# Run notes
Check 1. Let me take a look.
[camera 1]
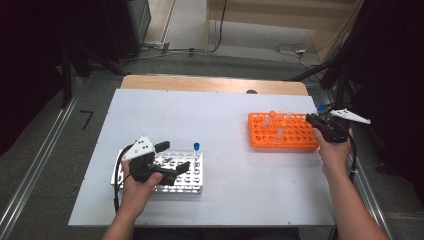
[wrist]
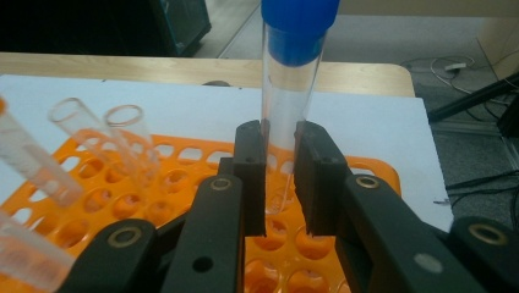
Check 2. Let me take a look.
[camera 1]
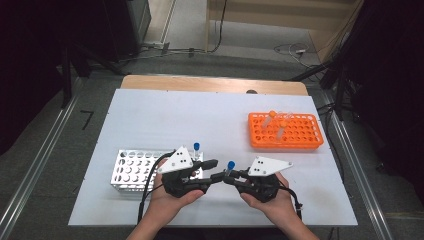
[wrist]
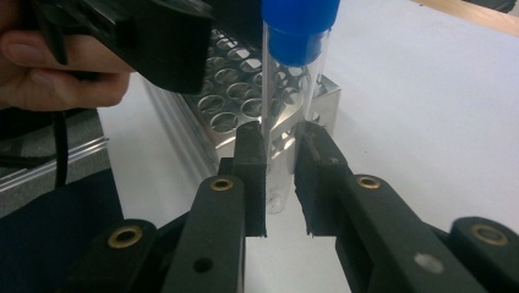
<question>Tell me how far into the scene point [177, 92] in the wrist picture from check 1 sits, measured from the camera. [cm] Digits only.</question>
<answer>33.2</answer>
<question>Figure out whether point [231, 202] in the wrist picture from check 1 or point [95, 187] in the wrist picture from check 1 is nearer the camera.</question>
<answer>point [231, 202] in the wrist picture from check 1</answer>
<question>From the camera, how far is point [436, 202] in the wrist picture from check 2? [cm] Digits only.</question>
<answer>20.5</answer>
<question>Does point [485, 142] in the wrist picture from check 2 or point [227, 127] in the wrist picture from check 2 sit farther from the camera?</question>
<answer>point [485, 142] in the wrist picture from check 2</answer>
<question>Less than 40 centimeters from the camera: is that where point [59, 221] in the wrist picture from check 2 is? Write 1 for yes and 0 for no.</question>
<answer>1</answer>
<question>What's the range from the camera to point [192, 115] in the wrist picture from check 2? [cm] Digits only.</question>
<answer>19.4</answer>
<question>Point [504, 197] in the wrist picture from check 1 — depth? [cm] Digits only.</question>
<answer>92.7</answer>
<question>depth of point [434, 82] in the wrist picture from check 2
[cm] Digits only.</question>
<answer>29.6</answer>
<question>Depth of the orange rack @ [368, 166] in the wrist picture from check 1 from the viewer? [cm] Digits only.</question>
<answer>16.2</answer>
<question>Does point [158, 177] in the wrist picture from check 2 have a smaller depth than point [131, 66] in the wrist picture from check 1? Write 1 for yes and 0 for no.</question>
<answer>1</answer>
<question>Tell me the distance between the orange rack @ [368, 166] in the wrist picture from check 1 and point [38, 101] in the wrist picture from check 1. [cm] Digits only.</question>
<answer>41.5</answer>
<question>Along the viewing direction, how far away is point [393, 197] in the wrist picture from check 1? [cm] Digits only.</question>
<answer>6.7</answer>
